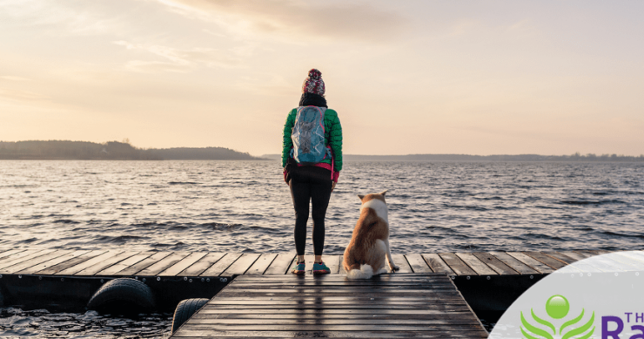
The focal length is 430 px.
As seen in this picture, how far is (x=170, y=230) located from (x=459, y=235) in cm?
1259

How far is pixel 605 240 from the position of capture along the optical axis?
17.0 metres

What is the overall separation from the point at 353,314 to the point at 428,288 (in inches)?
60.9

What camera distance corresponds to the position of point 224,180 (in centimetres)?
6429

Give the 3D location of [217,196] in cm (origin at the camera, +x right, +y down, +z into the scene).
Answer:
(-886, 229, 3726)

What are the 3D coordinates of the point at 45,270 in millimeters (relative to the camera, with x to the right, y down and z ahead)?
(-5046, 1846, 8161)

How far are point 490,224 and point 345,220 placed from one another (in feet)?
22.9

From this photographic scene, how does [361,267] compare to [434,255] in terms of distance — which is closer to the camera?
[361,267]

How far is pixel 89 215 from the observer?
2500cm

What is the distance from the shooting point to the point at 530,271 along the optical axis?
7533mm

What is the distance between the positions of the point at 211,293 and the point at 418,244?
32.0 feet

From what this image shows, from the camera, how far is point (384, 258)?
649 centimetres

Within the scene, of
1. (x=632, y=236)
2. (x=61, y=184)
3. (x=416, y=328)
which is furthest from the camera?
(x=61, y=184)

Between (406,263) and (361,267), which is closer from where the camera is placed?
(361,267)

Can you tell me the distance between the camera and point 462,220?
21972 millimetres

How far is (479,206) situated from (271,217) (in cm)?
1390

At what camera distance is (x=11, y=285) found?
7981 mm

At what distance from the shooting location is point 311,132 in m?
5.86

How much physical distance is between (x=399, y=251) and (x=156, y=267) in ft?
27.6

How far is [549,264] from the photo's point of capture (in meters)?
7.98

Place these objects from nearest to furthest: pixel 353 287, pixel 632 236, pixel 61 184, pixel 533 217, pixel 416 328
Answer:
1. pixel 416 328
2. pixel 353 287
3. pixel 632 236
4. pixel 533 217
5. pixel 61 184

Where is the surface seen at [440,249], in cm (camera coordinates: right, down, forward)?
(404, 271, 1467)

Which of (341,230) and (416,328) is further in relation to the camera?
(341,230)
